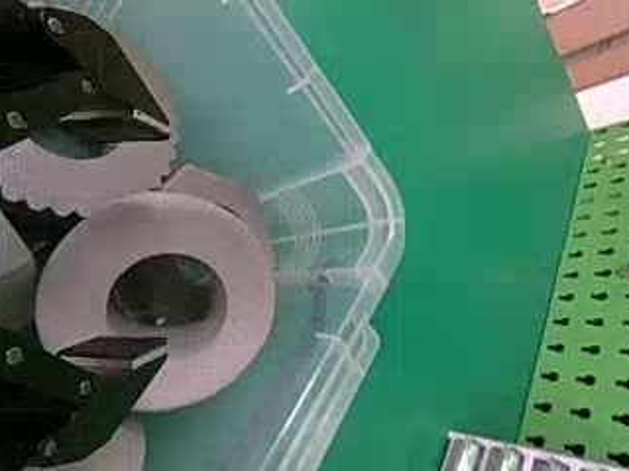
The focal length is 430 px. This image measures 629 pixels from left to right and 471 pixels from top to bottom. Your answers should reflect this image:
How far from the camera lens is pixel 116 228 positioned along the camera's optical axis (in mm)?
184

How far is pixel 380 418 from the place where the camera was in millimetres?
404

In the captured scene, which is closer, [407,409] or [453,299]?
[407,409]

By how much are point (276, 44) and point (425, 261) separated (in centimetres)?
33.9

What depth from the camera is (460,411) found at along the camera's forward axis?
1.592ft

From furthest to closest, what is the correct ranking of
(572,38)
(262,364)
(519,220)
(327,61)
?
(572,38) > (519,220) > (327,61) > (262,364)

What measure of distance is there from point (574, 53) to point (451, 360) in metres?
1.635

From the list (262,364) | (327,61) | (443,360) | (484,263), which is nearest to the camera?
(262,364)

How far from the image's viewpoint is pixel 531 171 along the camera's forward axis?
2.315ft

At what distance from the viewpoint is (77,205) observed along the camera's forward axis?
0.700 ft

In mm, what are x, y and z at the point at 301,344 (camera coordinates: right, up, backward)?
(-6, -55, -216)

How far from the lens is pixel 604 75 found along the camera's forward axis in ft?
4.348

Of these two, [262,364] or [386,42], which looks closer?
[262,364]

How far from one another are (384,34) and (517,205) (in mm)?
351

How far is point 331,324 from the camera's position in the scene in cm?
20.8

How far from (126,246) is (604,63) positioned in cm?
170.9

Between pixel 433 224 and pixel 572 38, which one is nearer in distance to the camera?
pixel 433 224

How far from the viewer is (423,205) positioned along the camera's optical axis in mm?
493

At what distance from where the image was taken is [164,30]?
22.9 centimetres

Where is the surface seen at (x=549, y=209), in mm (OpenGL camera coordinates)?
(428, 48, -736)

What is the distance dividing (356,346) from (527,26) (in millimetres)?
820

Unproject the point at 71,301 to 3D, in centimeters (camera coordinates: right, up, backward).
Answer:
(-9.6, -2.6, -17.7)

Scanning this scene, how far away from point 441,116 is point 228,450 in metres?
0.476
